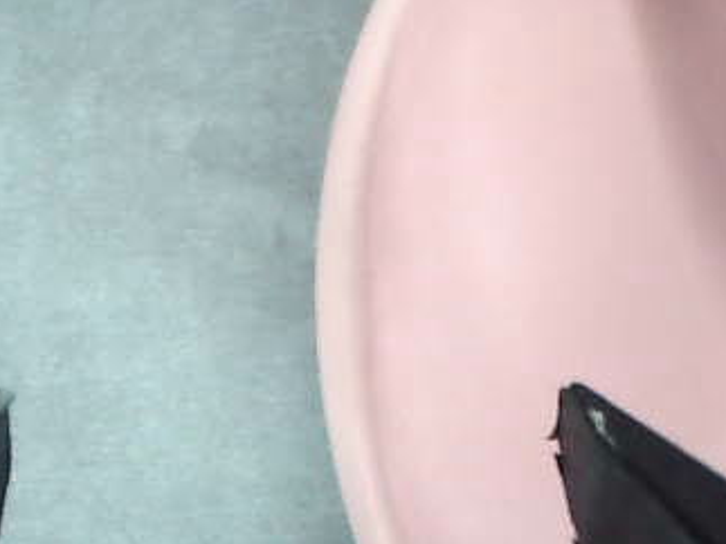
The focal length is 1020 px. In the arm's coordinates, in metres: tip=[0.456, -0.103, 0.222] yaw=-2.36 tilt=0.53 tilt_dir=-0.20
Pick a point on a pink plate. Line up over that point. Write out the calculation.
Pink plate: pixel (625, 165)
Where the gripper would land: (342, 397)
Gap right in the picture ≈ 0.040 m
Gap up in the picture ≈ 0.040 m
Picture right, in the arm's axes = (cos(yaw), sin(yaw)) = (cos(-2.36), sin(-2.36)) = (-0.710, -0.704)
Picture up, in the arm's axes = (-sin(yaw), cos(yaw)) = (0.704, -0.710)
Move = gap right × picture right + gap up × picture up = 0.040 × (-0.710, -0.704) + 0.040 × (0.704, -0.710) = (0.000, -0.057) m
New position = tip + move = (0.456, -0.103) + (0.000, -0.057) = (0.456, -0.160) m
Distance to move = √(0.000² + (-0.057)²) = 0.057 m
Already lined up (within 0.02 m)? 0.057 ≥ 0.02, so no
